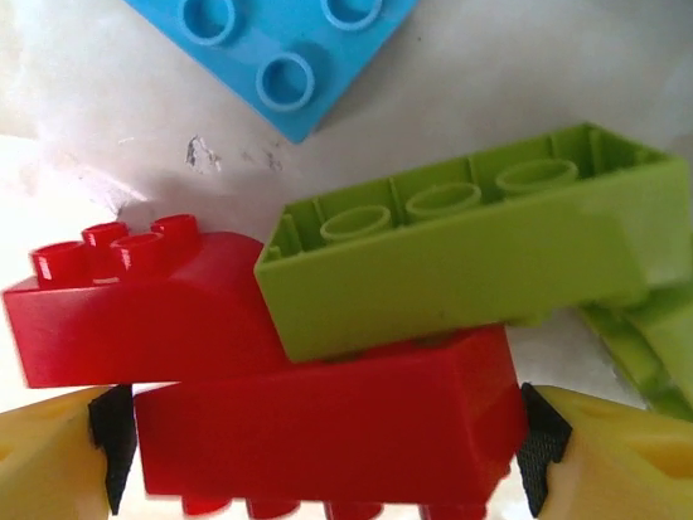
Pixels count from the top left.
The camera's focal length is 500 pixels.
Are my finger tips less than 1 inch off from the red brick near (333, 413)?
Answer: yes
